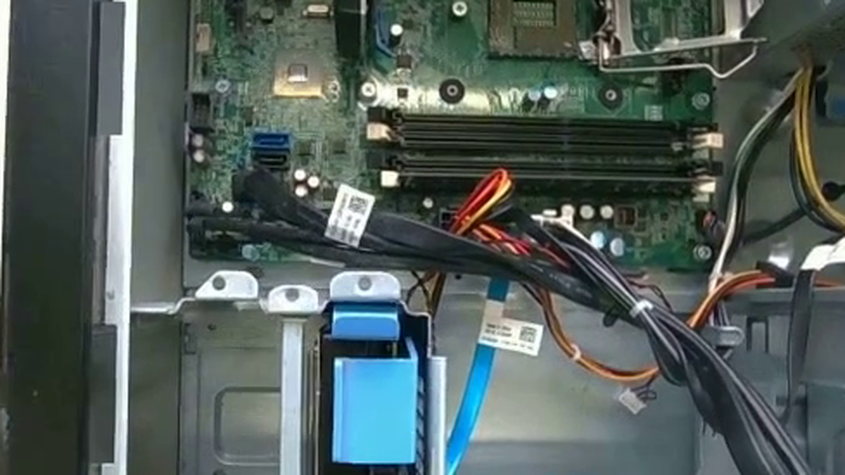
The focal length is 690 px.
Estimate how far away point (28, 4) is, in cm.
15.4
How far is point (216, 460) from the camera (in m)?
0.320
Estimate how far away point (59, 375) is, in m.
0.152
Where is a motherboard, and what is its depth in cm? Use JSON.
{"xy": [401, 9], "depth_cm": 31.8}
